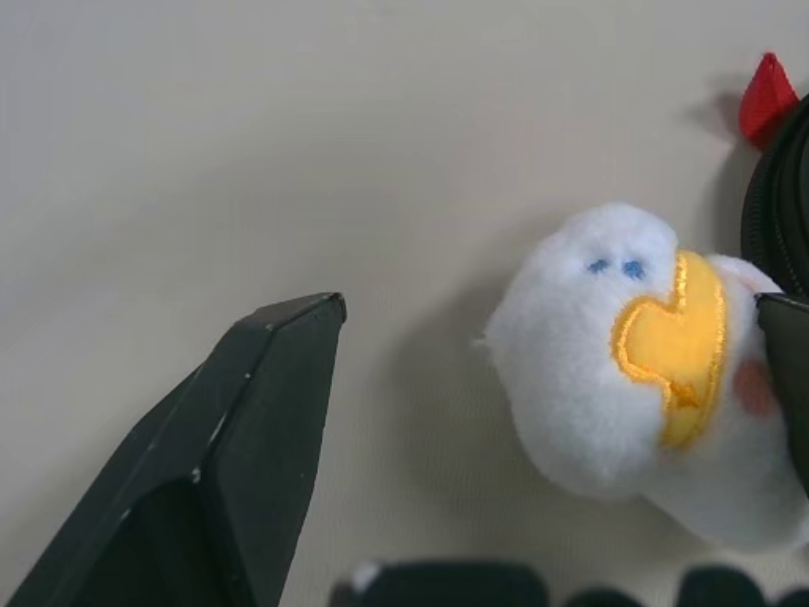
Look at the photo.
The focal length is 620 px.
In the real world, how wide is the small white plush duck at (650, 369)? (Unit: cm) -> around 4.2 centimetres
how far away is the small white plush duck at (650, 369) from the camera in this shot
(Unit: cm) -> around 9.6 centimetres
